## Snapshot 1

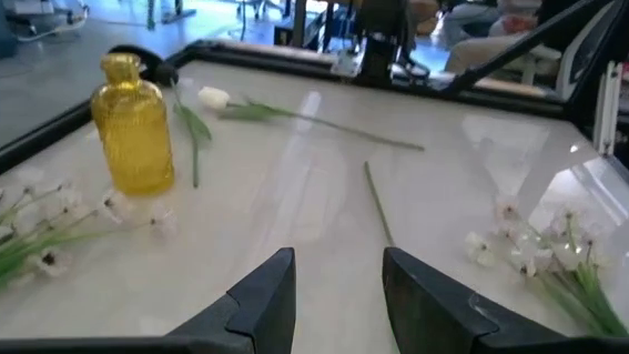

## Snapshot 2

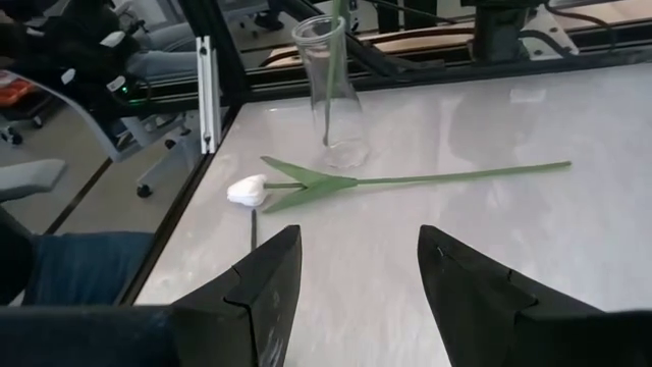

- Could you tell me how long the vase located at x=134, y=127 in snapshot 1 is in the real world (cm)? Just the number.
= 13.3
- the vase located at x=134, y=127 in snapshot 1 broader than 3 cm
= Yes.
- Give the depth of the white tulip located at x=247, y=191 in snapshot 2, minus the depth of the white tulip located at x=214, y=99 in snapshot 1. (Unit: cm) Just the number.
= -18.1
